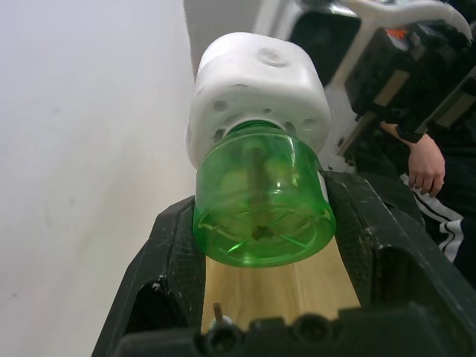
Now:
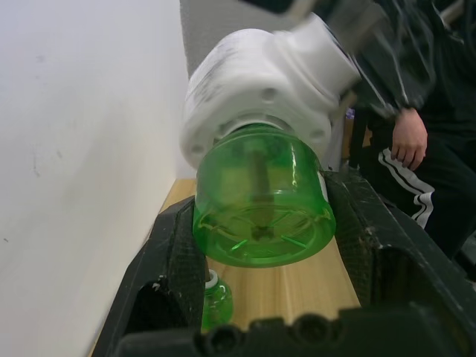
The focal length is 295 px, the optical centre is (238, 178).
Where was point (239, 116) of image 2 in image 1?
moved
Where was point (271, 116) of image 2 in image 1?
moved
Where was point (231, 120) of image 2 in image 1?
moved
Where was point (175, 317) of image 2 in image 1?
on the gripper
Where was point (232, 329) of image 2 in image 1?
on the gripper
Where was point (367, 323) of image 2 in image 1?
on the gripper
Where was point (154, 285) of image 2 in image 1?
on the gripper
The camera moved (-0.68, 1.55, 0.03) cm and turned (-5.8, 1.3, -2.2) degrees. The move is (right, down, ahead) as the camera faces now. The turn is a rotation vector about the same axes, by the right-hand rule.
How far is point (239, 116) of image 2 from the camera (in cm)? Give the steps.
In image 1: it moved, so can't triangulate
Depth by eye ≈ 9.7 cm
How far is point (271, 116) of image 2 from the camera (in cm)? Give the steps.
In image 1: it moved, so can't triangulate
Depth by eye ≈ 9.7 cm
